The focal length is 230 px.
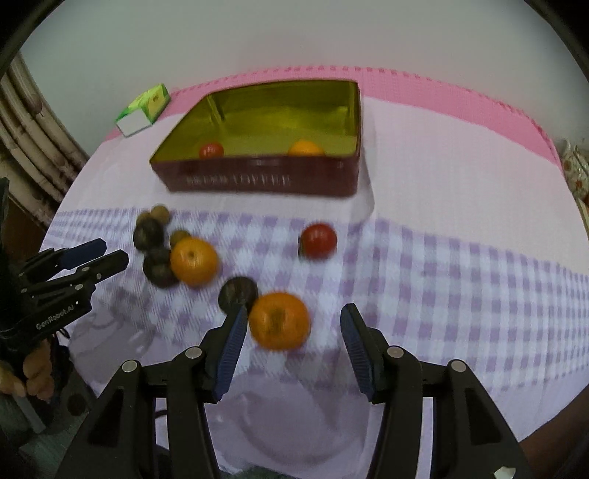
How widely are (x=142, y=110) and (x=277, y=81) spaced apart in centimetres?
32.8

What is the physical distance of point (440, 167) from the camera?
209 mm

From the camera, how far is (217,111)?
312 mm

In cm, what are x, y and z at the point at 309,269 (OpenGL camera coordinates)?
(1.3, -1.6, -18.2)

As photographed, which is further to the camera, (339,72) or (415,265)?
(339,72)

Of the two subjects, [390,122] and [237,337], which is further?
[390,122]

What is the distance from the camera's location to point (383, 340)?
83mm

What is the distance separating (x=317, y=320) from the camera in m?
0.164

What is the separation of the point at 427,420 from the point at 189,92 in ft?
2.331

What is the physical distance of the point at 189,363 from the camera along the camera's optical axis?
2.67 inches

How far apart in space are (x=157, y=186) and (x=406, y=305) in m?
0.326

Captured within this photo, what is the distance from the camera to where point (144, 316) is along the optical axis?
0.185 metres

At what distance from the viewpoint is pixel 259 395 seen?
0.473 feet

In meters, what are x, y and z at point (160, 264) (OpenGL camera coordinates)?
(-0.120, -0.013, -0.181)

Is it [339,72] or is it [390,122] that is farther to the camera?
[339,72]

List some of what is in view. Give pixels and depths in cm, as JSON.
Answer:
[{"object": "orange fruit", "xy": [279, 321], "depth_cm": 13.7}, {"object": "lone red fruit", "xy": [318, 240], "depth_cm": 16.8}]

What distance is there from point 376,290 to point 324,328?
0.155ft

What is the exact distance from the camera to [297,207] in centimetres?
21.1
